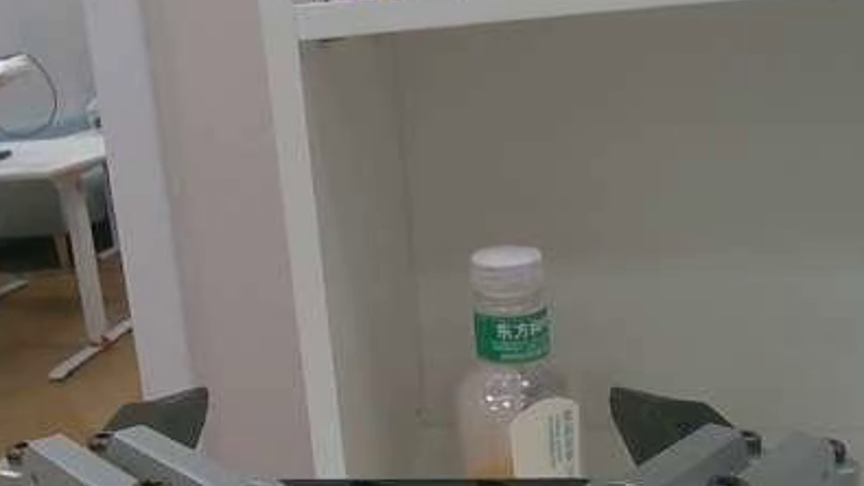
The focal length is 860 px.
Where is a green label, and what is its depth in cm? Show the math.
Pixel: (506, 338)
Endpoints: (478, 339), (547, 335)
Size in the image = sqrt((547 - 478)^2 + (339 - 335)^2) = 69 px
Real size ≈ 3.8 cm
Distance = focal length * real size / size in the image = 860 * 3.8 / 69 = 47.4 cm
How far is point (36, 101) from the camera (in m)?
4.793
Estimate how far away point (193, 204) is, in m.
0.744
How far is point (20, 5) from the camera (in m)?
4.854
